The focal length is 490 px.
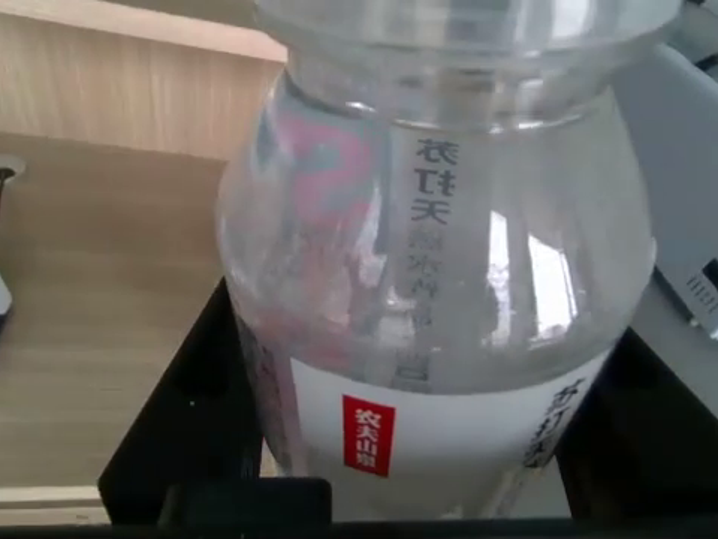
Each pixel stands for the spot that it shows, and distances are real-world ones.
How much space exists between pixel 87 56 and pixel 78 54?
0.01m

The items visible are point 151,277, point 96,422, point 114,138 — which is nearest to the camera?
point 96,422

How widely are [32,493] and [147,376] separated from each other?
0.13 metres

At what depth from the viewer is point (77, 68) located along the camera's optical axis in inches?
23.73

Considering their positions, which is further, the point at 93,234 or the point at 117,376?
the point at 93,234

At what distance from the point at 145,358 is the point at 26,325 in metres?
0.12

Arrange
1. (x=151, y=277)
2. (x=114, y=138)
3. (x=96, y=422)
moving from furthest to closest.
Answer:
(x=114, y=138), (x=151, y=277), (x=96, y=422)

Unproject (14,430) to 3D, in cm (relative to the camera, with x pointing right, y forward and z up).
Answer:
(-30.3, 41.9, -14.2)

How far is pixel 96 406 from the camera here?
1.481 ft

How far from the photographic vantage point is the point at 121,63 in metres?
0.61

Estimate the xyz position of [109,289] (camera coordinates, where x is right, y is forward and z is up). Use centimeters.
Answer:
(-27.7, 53.5, -2.3)

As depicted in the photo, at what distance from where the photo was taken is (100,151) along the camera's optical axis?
672 millimetres

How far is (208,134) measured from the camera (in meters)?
0.69

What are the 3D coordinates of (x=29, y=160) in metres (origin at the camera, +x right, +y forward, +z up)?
(-0.434, 0.628, 0.143)

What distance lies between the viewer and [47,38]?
57.3 centimetres

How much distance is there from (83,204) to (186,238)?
13.6 cm

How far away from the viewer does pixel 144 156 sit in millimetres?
688

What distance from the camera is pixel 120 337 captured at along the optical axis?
1.646ft

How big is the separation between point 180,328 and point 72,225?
0.650ft

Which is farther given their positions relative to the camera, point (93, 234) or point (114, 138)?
point (114, 138)

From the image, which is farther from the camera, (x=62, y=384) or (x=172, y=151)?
(x=172, y=151)

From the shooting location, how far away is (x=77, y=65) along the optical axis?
1.967 ft

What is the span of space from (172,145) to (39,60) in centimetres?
18.4
